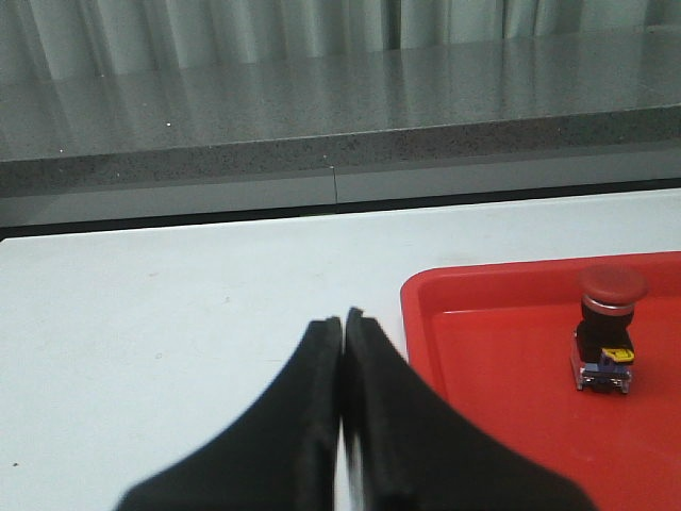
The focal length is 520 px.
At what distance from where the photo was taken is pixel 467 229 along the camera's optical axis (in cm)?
55.9

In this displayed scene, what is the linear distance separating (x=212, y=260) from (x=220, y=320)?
11.4 centimetres

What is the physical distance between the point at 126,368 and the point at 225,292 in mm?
114

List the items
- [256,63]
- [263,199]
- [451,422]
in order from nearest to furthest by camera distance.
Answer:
1. [451,422]
2. [263,199]
3. [256,63]

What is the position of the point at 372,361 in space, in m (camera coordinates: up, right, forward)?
(-0.023, 0.006, 0.095)

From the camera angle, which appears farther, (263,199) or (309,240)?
(263,199)

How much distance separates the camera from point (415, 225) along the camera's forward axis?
1.899 ft

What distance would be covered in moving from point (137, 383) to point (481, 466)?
0.377 metres

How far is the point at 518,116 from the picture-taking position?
575 millimetres

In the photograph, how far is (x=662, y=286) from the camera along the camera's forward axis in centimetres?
41.1

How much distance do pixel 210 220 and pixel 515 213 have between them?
363mm

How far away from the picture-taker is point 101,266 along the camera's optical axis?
0.559 metres

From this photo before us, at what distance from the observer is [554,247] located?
50.8 cm

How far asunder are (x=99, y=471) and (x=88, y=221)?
1.319 feet

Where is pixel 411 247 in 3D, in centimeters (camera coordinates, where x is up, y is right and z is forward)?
(-1.6, 7.2, 53.5)

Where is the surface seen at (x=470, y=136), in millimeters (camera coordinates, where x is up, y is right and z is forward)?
(105, 142, 575)

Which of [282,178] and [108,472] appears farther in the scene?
[282,178]

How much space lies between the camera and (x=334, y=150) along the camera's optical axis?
0.589 meters

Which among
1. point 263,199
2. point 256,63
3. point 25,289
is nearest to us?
point 25,289

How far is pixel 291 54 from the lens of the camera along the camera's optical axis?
1.211m

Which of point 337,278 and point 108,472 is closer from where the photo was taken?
point 108,472

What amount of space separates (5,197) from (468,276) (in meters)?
0.556

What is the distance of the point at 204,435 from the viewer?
0.338 meters
